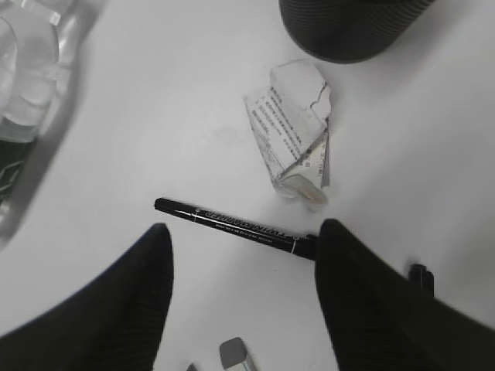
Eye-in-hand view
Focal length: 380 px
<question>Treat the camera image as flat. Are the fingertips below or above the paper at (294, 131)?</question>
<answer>The fingertips appear below the paper at (294, 131) in the camera image.</answer>
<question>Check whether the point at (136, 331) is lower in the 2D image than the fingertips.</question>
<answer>Yes.</answer>
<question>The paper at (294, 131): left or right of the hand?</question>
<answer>Going by the photo, right.</answer>
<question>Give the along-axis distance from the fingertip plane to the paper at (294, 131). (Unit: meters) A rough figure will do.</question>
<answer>Something like 0.10 m.</answer>
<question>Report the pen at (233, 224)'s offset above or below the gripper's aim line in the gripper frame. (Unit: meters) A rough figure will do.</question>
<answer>Move 0.05 m down.</answer>
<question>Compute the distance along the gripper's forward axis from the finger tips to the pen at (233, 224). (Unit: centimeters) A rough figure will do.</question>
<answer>About 10 cm along the axis.</answer>
